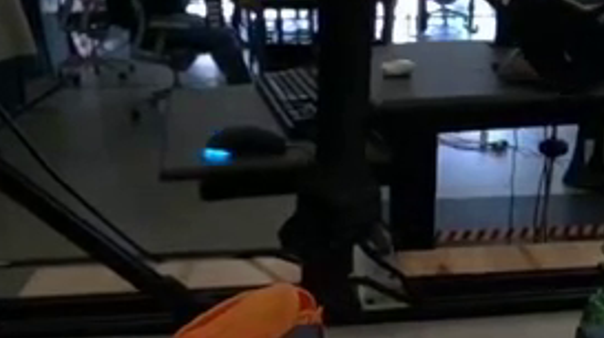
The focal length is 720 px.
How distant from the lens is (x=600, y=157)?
3.433 meters

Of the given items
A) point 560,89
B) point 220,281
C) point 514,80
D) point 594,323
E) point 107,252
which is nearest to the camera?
point 560,89

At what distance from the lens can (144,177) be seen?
3606mm

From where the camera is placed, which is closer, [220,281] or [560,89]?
[560,89]

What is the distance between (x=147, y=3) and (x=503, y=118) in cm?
386.7

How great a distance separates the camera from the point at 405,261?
0.869m

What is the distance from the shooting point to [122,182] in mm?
3555

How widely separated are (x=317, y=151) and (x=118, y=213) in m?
2.631

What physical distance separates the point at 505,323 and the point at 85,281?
0.482 meters

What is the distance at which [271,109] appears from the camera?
4.569 ft

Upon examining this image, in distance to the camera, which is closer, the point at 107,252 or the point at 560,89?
the point at 560,89

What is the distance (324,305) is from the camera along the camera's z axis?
2.446ft

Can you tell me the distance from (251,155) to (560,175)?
9.123 ft

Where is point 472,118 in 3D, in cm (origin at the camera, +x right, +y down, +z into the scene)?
(27.0, -8.0, 111.9)

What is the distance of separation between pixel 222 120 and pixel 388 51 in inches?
14.28

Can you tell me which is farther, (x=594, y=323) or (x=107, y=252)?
(x=107, y=252)

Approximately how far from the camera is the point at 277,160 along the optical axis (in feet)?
3.659

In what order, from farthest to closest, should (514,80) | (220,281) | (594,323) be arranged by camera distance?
(514,80) → (220,281) → (594,323)

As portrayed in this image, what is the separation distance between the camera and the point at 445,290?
2.599 feet

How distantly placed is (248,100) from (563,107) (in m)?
0.625

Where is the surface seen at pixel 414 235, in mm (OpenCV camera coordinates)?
(180, 105, 1124)

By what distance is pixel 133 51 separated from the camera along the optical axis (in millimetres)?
4760

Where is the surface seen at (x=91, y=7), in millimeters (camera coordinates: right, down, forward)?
(-1357, -1049, 5022)
